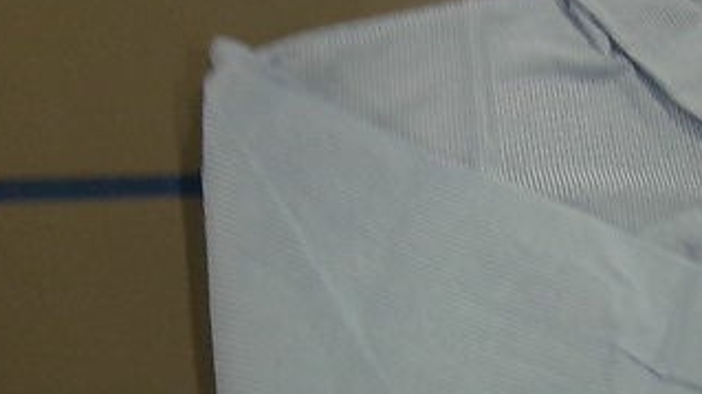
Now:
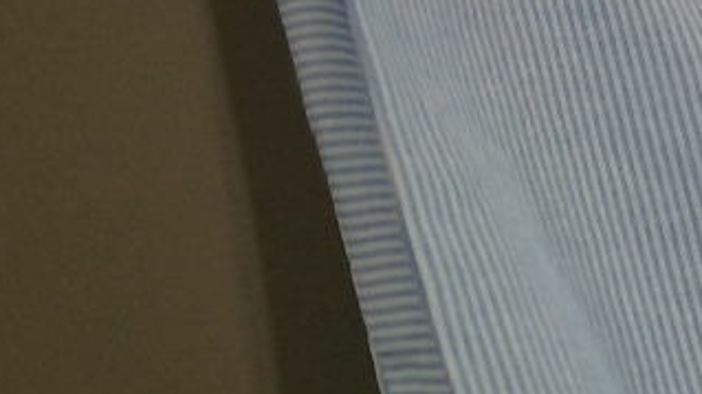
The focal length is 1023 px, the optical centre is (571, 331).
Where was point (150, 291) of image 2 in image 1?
out of view
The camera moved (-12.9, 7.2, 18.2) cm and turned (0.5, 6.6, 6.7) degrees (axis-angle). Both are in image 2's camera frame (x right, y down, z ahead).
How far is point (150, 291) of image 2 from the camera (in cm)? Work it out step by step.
In image 1: out of view, so can't triangulate
Depth by eye ≈ 18.5 cm
